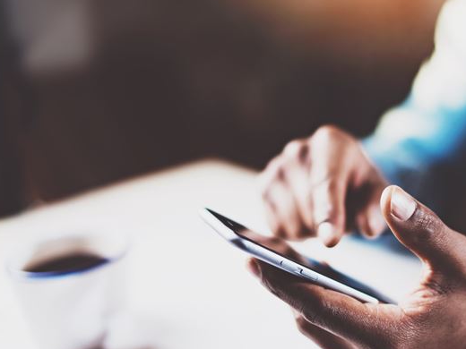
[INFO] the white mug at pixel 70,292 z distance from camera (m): 0.474
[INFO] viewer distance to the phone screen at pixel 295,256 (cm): 50.6
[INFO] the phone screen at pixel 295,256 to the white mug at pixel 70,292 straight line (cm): 12.8
